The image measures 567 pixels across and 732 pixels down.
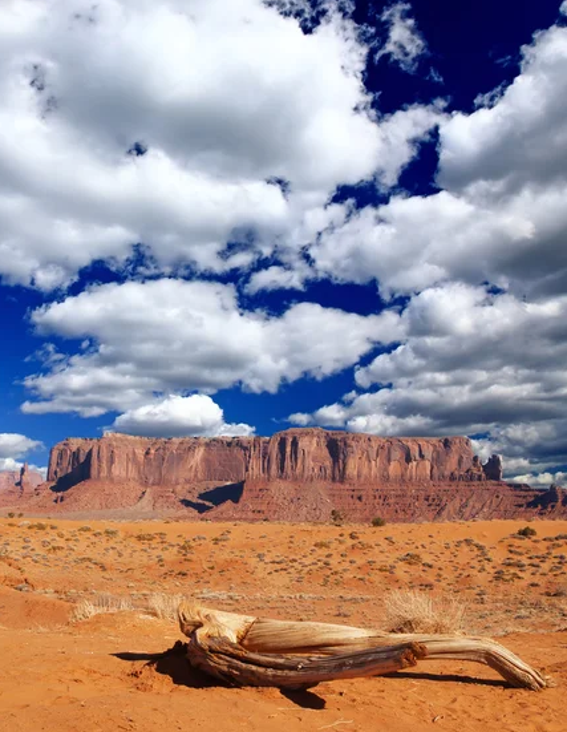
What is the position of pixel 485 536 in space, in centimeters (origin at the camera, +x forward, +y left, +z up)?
(4016, -1410, -1195)

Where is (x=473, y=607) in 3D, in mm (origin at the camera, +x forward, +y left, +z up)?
(22602, -7472, -9551)

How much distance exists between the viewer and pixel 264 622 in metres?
7.72

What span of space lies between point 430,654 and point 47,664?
16.7 ft

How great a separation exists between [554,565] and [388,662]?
28704mm

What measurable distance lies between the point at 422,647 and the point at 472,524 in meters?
42.9

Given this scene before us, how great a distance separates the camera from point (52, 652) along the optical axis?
8651 millimetres

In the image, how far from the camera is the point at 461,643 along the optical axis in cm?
754

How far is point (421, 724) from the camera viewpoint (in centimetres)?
624

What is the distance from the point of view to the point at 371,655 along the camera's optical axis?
681 centimetres

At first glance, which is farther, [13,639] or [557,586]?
[557,586]

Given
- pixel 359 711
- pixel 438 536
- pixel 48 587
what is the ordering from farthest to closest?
pixel 438 536, pixel 48 587, pixel 359 711

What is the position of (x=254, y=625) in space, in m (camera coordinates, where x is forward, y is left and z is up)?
(7.75, 0.40, -3.51)

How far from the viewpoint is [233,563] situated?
32.7 metres

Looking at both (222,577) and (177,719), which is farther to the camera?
(222,577)

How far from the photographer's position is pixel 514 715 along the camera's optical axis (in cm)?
667

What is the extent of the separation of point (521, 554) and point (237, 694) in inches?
1258

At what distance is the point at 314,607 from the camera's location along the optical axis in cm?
2248

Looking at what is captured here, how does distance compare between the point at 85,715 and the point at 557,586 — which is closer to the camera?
the point at 85,715

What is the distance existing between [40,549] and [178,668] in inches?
1212

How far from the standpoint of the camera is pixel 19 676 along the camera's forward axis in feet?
23.4

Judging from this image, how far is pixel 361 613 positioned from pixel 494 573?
11944mm

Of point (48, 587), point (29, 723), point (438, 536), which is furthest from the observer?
point (438, 536)
